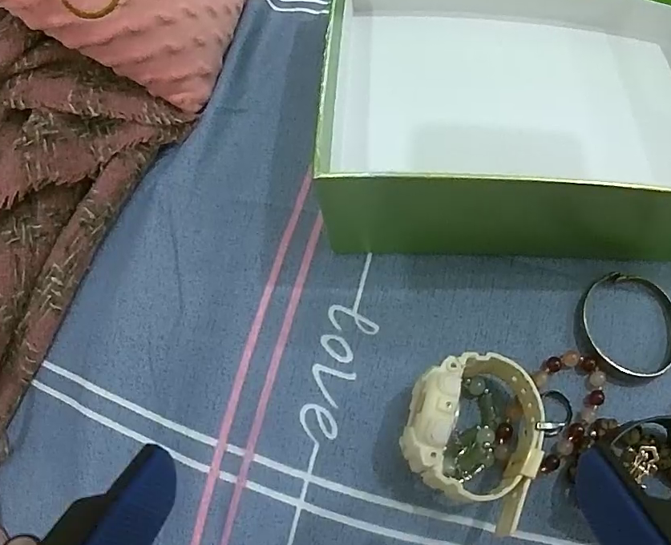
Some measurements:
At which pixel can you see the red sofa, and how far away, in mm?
I can't tell, because I don't see any red sofa.

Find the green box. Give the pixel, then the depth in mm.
(x=566, y=215), 204 mm

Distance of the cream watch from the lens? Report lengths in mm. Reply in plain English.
Roughly 211 mm from the viewpoint.

